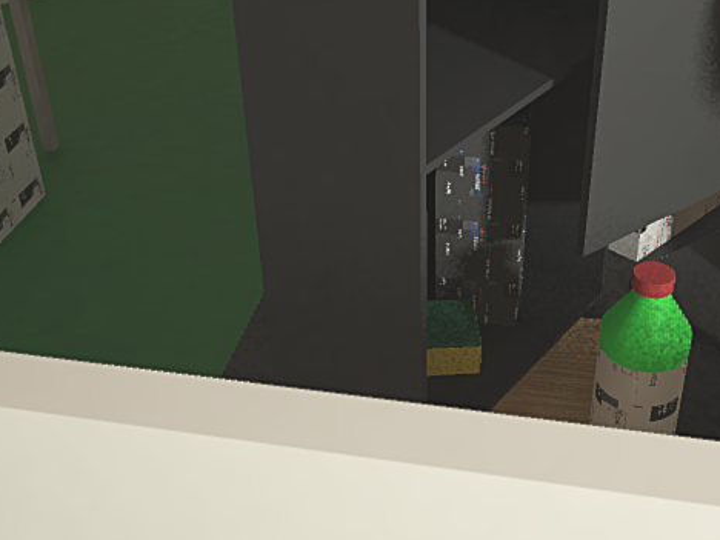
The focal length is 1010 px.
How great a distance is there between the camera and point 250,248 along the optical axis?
7.768 feet

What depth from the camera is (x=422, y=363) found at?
751 mm

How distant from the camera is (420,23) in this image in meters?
0.602

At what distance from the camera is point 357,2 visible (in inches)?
24.53

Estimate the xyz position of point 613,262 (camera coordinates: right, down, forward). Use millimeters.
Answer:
(265, -8, 1064)

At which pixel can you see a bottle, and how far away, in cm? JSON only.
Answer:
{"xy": [642, 356], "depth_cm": 75.9}

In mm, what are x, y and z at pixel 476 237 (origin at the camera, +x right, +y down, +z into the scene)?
(105, -30, 920)

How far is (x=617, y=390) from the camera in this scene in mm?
788

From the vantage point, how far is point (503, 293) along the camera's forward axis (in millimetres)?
948

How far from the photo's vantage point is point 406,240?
0.697m

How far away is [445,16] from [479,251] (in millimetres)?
213

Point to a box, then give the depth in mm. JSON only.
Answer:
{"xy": [485, 220], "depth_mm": 908}

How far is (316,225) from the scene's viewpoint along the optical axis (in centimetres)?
75.1
